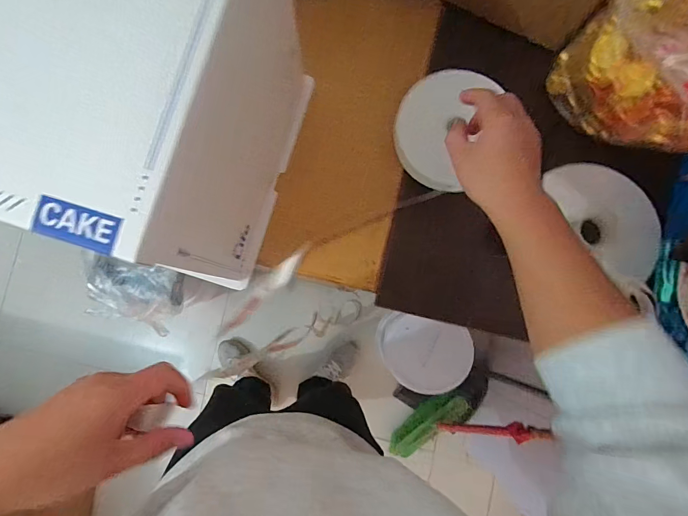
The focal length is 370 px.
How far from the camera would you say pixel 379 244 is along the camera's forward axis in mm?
465

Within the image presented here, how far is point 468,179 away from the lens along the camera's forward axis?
1.148 feet

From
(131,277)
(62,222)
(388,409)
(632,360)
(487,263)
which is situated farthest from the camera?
(388,409)

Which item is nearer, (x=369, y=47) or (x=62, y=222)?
(x=62, y=222)

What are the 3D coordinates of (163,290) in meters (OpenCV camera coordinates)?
(-0.420, 0.075, 0.824)

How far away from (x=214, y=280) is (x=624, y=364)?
15.56 inches

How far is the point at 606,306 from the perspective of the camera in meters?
0.277

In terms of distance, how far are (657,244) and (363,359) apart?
942mm

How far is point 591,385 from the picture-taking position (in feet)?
0.861

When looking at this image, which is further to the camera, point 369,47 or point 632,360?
point 369,47

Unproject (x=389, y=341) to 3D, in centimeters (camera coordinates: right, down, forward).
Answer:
(11.1, 21.5, 93.7)

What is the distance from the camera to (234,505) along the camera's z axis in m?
0.245

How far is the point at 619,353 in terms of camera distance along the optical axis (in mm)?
254

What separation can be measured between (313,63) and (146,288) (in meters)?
0.627

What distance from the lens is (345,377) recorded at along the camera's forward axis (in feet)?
4.088

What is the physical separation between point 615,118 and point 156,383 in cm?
51.5

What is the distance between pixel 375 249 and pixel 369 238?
0.016m

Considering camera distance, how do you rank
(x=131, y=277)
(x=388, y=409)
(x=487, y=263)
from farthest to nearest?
(x=388, y=409) → (x=131, y=277) → (x=487, y=263)

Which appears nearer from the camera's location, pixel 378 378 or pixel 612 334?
pixel 612 334

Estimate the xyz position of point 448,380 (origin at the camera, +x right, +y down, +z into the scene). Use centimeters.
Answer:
(24.5, 29.3, 88.0)

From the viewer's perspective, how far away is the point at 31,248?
130.0 cm

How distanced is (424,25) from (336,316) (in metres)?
0.937

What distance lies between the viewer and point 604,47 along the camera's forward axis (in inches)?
15.66
